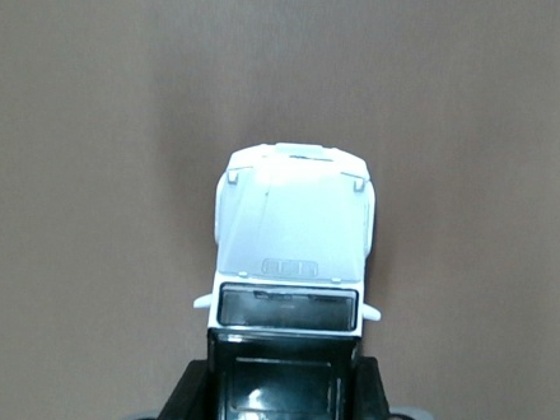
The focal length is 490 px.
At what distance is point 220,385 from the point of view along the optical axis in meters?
0.143

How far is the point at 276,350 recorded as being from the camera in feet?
0.470

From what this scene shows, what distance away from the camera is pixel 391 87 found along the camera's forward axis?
0.555 ft

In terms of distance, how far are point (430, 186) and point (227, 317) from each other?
0.277 feet

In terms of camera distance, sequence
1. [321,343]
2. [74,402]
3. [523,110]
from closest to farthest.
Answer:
[321,343] → [523,110] → [74,402]

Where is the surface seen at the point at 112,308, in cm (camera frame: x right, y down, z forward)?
(-6.2, 3.7, 18.9)

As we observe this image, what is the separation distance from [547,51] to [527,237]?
66 millimetres

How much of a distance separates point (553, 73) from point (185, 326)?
161 millimetres

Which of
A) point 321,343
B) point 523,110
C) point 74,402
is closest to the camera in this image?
point 321,343

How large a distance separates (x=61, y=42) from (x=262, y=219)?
96 mm

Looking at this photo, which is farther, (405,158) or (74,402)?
(74,402)

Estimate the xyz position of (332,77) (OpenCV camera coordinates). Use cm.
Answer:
(1.9, -4.6, 17.0)

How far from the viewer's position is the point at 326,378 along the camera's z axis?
0.142 meters

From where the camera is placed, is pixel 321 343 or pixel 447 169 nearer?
pixel 321 343

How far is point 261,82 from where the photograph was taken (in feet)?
0.565

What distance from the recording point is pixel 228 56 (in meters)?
0.172

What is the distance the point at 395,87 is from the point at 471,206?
51 mm

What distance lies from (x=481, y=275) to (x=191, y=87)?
0.125 meters

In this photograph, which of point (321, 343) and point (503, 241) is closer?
point (321, 343)

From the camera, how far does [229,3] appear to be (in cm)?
16.9

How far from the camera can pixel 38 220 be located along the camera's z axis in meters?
0.185

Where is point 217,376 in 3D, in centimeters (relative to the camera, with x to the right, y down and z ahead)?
(-1.8, 4.7, 14.4)

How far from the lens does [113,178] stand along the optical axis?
0.181 metres
